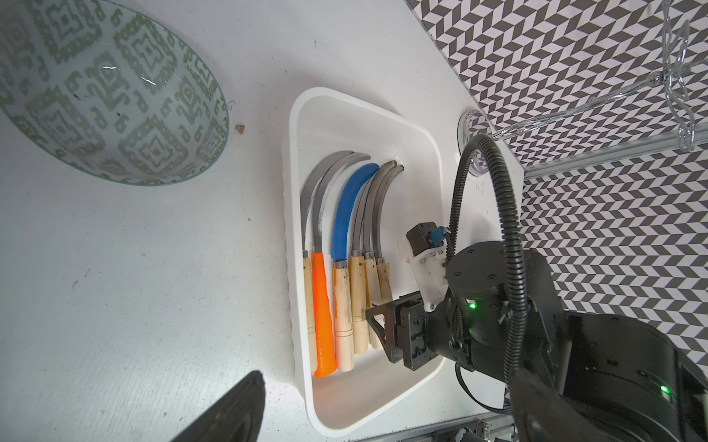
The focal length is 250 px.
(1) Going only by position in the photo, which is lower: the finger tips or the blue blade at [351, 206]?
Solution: the finger tips
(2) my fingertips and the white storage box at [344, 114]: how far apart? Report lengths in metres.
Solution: 0.282
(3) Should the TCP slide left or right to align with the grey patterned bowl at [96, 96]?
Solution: left
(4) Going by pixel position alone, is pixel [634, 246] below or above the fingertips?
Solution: above
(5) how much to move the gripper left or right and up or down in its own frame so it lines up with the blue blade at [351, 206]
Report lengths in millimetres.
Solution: 30 to the left / 45 down
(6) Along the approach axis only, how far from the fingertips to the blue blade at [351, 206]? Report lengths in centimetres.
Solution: 28.6
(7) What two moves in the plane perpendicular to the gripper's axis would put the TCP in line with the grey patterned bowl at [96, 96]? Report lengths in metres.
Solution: 0.217 to the left / 0.091 up
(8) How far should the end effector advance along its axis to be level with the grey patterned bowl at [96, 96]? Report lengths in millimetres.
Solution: 158
